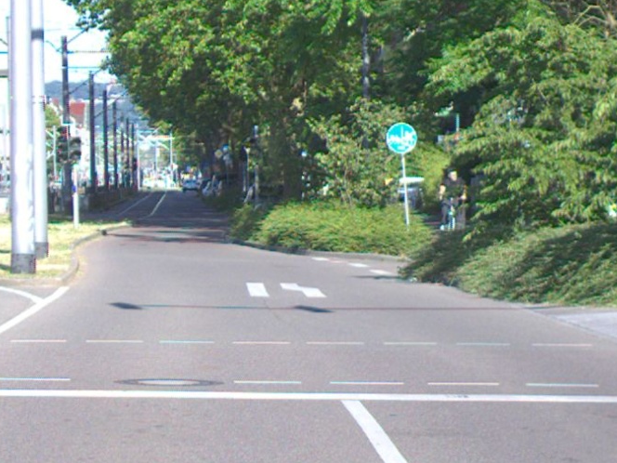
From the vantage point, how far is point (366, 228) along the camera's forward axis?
6473cm

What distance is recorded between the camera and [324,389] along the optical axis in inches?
871

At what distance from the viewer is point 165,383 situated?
22.4 m

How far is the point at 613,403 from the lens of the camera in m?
21.1

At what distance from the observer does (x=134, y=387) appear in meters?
21.9

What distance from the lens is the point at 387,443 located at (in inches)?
706
